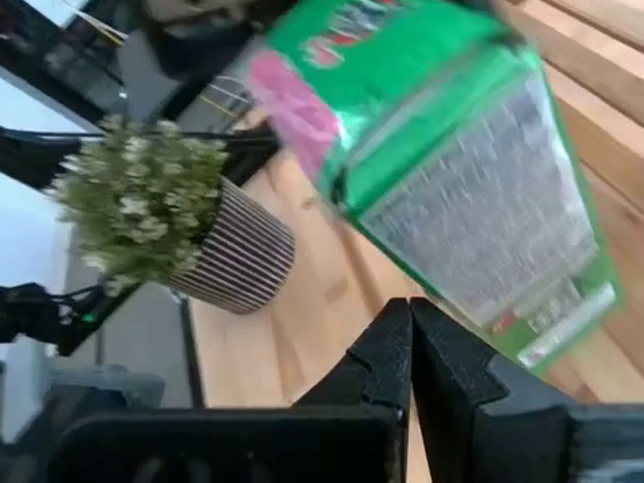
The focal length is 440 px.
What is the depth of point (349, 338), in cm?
21.3
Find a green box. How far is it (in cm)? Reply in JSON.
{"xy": [397, 81], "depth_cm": 8.0}
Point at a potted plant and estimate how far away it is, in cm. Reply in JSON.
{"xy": [175, 227], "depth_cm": 40.9}
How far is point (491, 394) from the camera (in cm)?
6.0
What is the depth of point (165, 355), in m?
0.60
